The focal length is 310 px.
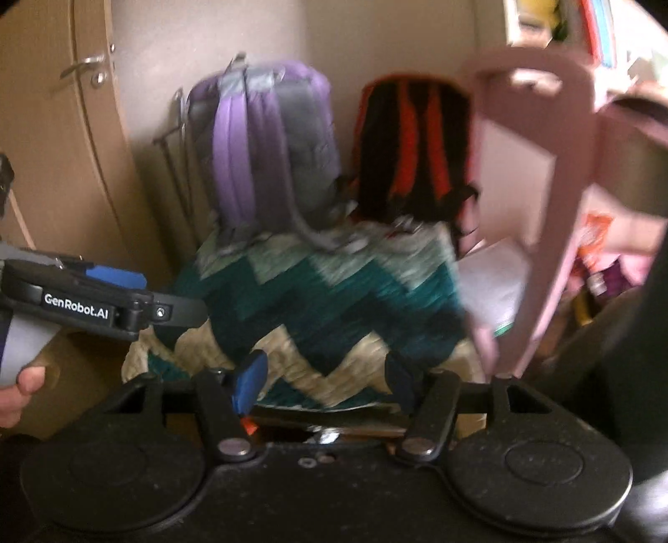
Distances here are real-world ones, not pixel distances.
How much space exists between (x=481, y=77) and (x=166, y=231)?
966 millimetres

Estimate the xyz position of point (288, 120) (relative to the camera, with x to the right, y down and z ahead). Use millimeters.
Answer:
(-71, -302, 521)

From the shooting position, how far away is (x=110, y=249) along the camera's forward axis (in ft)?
2.81

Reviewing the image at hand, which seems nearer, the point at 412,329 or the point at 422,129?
the point at 412,329

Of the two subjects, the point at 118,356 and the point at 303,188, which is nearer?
the point at 303,188

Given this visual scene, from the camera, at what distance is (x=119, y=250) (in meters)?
0.87

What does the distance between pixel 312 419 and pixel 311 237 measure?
38.6cm

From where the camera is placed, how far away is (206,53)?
59.6cm

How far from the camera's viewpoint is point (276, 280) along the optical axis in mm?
598

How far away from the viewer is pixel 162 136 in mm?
705

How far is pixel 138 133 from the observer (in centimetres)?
71.1

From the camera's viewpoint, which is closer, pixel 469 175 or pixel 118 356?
pixel 469 175

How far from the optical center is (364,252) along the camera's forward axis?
0.63m

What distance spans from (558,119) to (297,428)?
762 millimetres

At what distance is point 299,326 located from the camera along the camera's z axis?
49.0 centimetres

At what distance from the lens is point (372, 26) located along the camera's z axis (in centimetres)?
52.2

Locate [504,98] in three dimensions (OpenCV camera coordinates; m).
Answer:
(0.322, -0.334, 0.420)

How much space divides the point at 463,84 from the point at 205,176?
62.1 cm

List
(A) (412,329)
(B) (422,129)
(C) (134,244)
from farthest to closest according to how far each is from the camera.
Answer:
1. (C) (134,244)
2. (B) (422,129)
3. (A) (412,329)

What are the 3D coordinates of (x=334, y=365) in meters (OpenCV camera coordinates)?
(0.011, 0.124, 0.455)

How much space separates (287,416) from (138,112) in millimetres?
912

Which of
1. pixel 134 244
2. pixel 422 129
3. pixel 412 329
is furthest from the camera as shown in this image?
pixel 134 244

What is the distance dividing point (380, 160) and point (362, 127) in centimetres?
8.5
